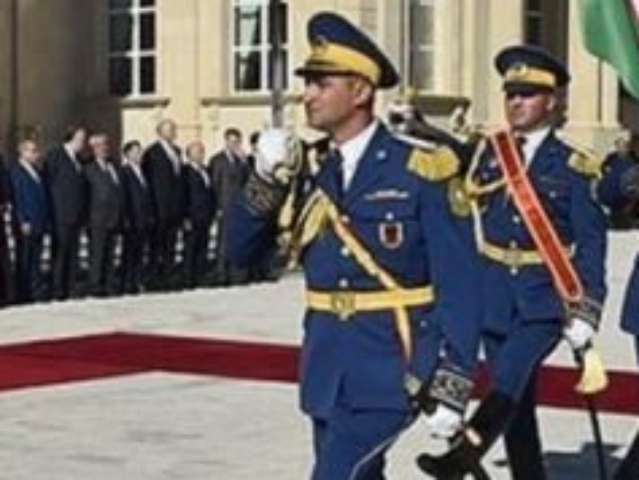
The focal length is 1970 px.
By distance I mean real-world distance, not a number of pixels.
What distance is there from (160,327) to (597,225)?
33.0 ft

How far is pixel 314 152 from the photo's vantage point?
6276 mm

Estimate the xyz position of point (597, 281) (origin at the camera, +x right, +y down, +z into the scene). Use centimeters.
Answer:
(114, 17, 825)

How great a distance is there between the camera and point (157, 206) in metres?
21.4

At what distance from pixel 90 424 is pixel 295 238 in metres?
6.10

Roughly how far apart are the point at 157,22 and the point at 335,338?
26.0m

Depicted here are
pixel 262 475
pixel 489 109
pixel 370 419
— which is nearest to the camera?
pixel 370 419

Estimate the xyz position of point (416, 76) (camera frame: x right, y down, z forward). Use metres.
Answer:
(1.53, -2.59, 31.39)

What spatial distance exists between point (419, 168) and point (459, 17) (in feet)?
85.3

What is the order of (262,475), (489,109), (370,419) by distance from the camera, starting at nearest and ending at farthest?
(370,419) < (262,475) < (489,109)

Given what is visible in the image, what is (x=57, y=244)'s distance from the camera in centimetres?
2041

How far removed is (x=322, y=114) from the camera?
5.94 m

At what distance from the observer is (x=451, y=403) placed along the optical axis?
5.73m

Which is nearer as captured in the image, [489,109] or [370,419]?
[370,419]

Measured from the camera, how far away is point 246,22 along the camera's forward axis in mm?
31128

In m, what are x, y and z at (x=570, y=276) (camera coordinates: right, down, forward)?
(1.02, 0.15, 8.18)

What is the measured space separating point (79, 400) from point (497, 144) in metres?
5.43

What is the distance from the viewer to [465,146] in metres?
6.18

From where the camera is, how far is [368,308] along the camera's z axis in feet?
19.3

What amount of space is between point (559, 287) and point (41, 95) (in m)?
24.2

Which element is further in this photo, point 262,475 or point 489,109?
point 489,109

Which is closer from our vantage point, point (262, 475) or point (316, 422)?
point (316, 422)

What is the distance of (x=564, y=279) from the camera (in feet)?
26.8
